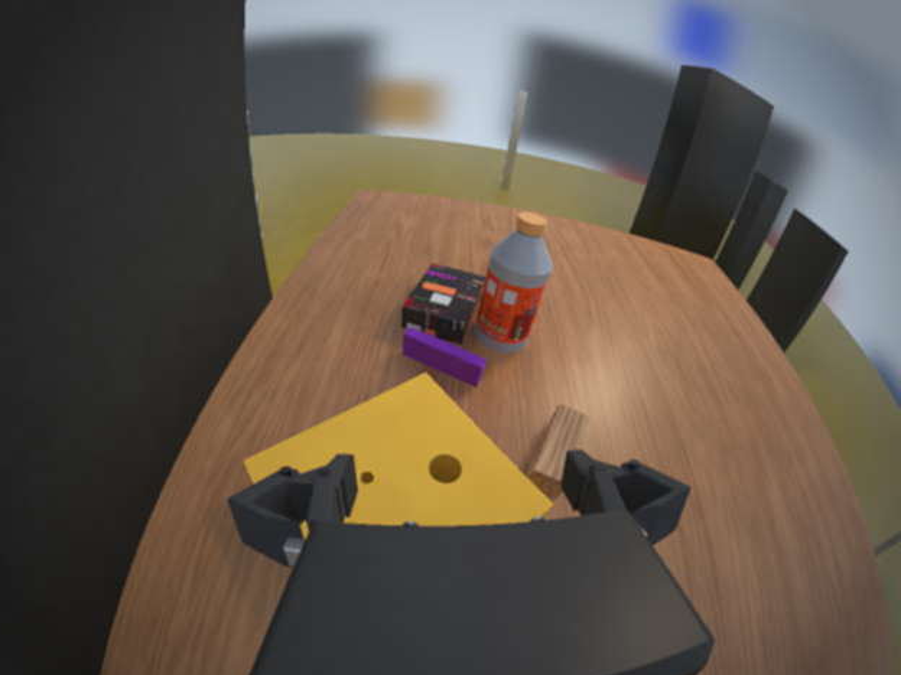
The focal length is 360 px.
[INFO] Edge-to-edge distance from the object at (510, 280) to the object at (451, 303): 0.6 centimetres
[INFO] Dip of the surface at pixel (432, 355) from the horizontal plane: 89°
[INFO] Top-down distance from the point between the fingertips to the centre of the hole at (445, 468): 6.4 centimetres
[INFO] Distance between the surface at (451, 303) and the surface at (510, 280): 9.2 centimetres
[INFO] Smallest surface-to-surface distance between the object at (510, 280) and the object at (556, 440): 10.1 centimetres
